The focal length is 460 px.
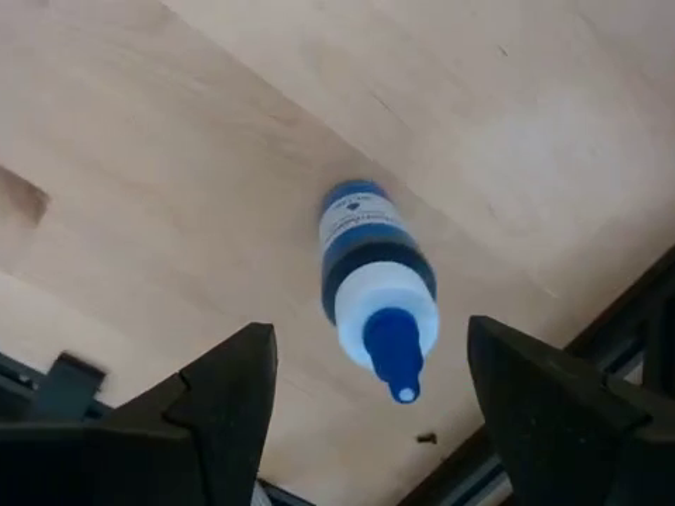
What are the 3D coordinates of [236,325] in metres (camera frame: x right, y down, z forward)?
(-0.051, 0.037, 0.229)

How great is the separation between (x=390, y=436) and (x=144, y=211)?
0.18m

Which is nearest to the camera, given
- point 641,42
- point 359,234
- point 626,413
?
point 626,413

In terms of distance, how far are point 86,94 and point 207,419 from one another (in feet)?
0.57

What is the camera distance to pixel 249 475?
81mm

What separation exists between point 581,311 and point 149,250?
22.1cm

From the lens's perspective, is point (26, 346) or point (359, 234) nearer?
point (359, 234)

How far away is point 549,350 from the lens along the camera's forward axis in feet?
0.28

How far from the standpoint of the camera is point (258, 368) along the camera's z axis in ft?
0.27

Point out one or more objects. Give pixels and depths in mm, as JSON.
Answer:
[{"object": "single blue food coloring bottle", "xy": [373, 281], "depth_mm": 126}]

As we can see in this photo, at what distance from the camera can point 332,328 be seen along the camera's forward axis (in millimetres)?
234

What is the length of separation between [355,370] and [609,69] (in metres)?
0.18

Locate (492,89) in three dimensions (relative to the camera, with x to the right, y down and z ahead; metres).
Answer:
(0.066, -0.069, 0.194)

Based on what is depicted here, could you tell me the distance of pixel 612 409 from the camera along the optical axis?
0.06 m

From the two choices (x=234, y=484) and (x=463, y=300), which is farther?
(x=463, y=300)

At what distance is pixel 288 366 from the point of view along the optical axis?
0.24 m

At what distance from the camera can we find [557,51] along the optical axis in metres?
0.19

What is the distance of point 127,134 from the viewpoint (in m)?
0.19
